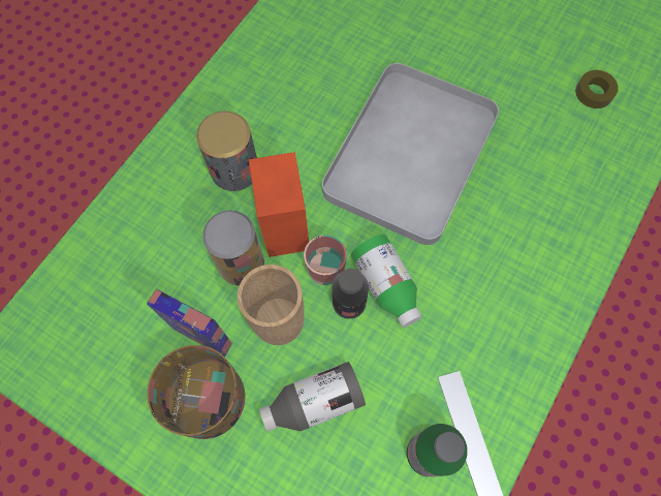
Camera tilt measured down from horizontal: 69 deg
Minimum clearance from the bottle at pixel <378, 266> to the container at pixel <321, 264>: 0.008 metres
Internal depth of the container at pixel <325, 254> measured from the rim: 0.052 metres
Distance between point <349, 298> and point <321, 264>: 0.116 metres
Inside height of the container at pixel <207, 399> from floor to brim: 0.087 metres
